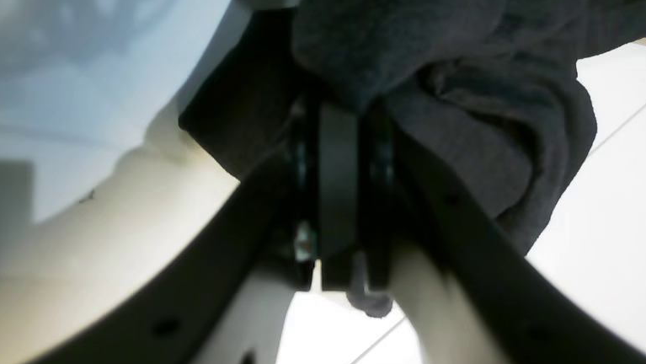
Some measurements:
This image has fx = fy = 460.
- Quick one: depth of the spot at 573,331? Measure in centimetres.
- 5.6 cm
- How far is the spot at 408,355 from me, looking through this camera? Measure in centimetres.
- 24.9 cm
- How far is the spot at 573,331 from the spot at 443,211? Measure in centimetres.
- 2.9 cm
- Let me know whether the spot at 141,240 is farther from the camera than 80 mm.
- yep
